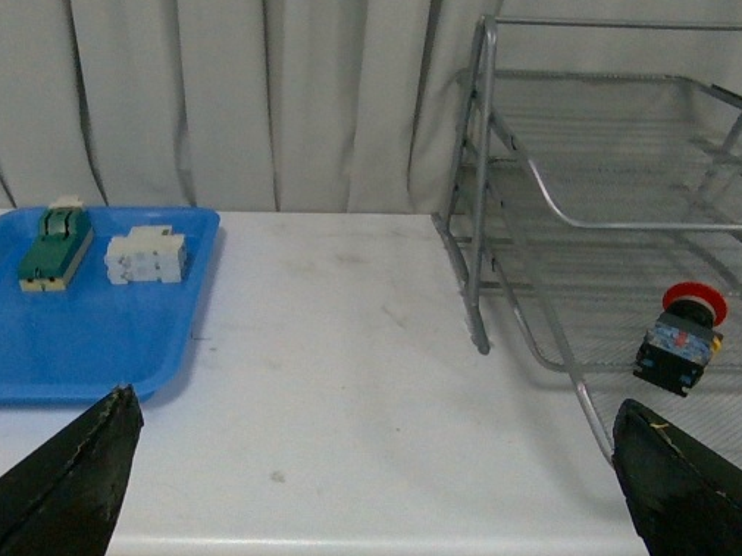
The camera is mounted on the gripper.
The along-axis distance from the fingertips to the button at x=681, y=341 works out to 21 centimeters.
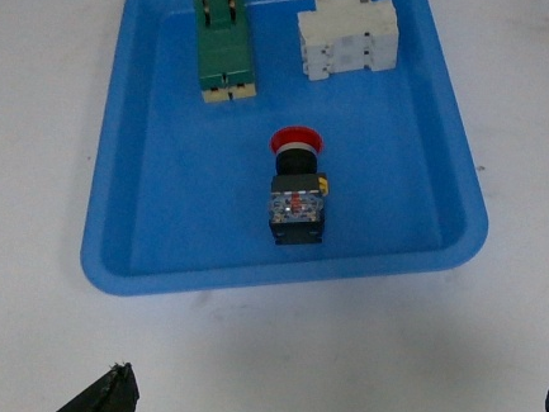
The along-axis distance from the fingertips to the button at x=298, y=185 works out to 24 centimeters.
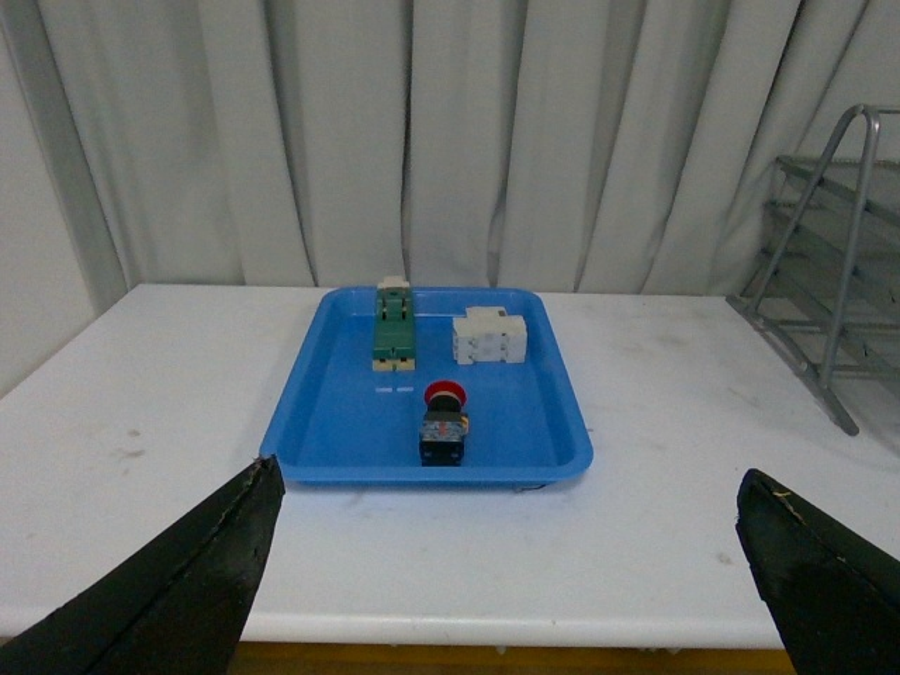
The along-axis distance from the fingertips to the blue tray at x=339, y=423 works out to 33 centimeters.
